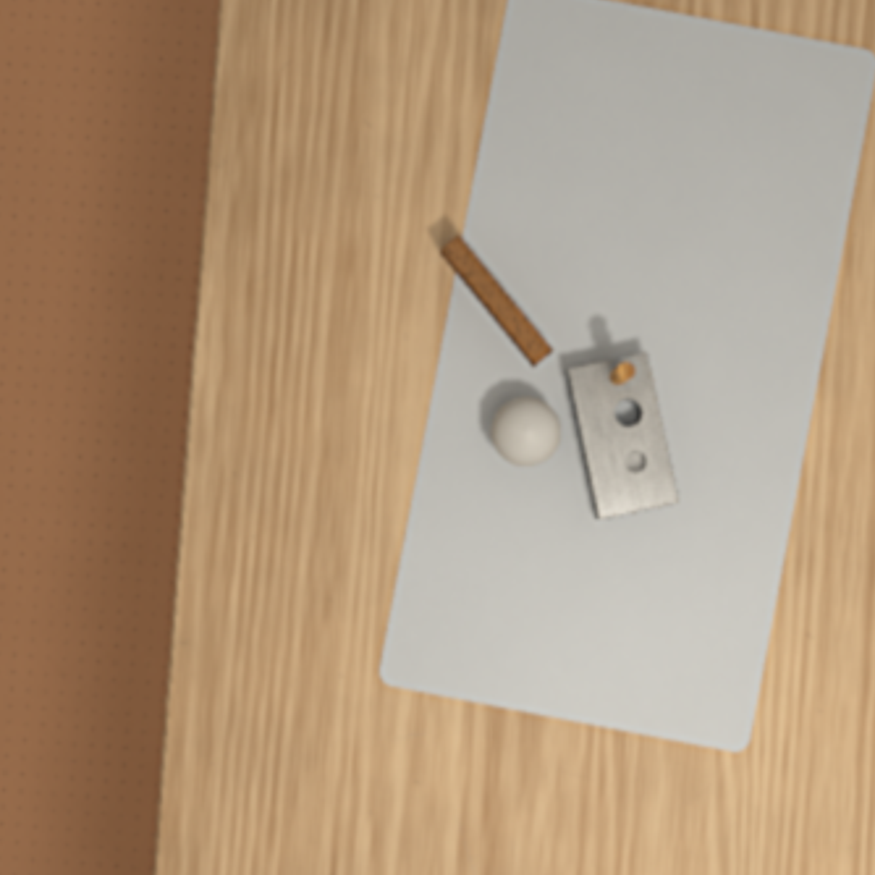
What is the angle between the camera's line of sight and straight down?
3°
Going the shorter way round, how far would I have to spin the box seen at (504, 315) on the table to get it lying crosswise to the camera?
51°
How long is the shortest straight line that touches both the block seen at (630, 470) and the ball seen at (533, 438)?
1 cm
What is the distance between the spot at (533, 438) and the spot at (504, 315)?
7 cm
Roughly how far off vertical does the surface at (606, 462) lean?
90°
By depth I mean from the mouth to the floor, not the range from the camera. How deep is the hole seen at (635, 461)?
1 cm
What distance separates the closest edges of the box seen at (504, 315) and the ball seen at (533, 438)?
2 cm
